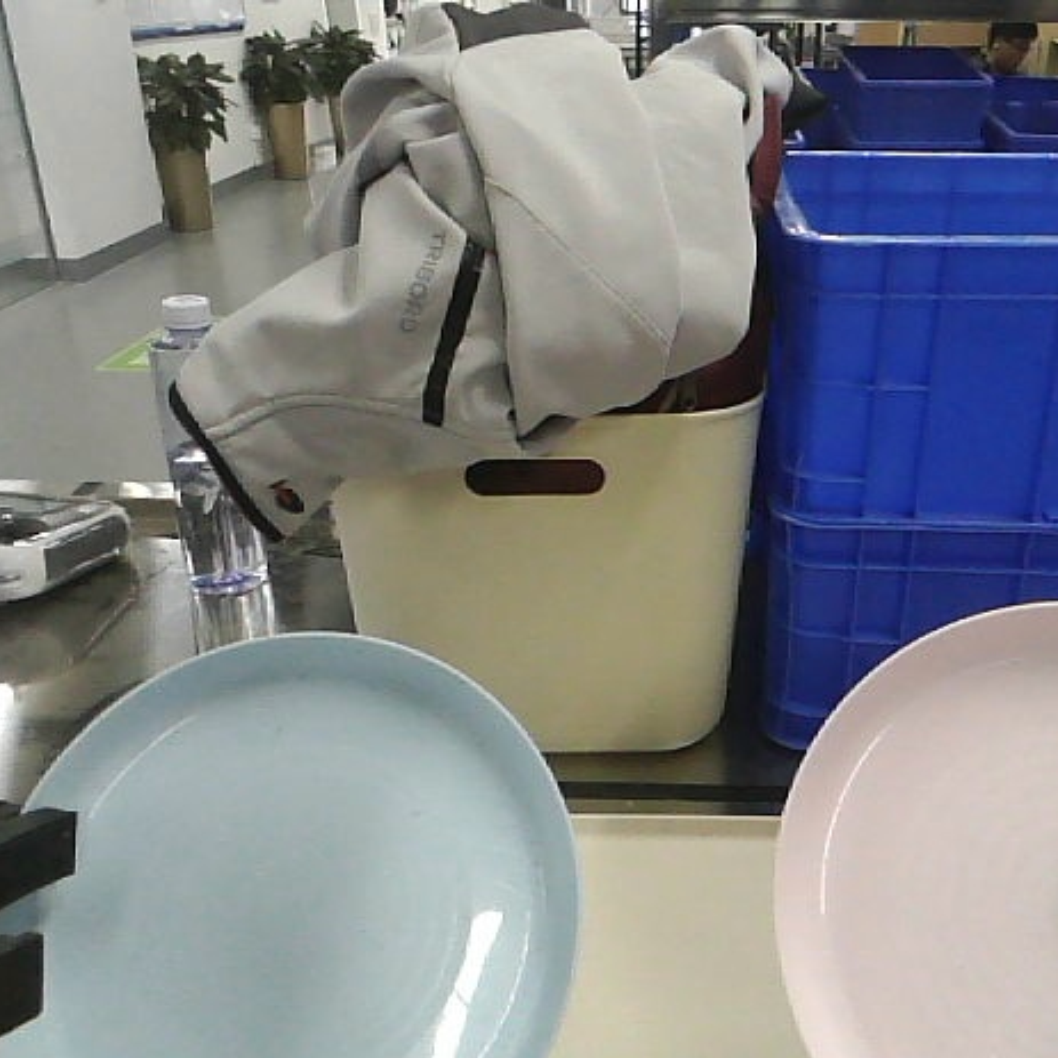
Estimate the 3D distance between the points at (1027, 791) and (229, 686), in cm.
27.1
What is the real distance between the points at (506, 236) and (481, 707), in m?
0.21
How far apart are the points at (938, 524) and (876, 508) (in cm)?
3.6
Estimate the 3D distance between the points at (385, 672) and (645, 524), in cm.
25.1
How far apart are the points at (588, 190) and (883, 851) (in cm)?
31.3
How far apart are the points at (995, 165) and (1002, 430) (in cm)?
33.1
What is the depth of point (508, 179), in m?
0.48
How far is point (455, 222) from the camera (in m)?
0.49
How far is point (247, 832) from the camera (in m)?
0.38
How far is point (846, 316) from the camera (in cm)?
59.3
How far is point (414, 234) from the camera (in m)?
0.49
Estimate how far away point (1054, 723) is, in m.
0.36
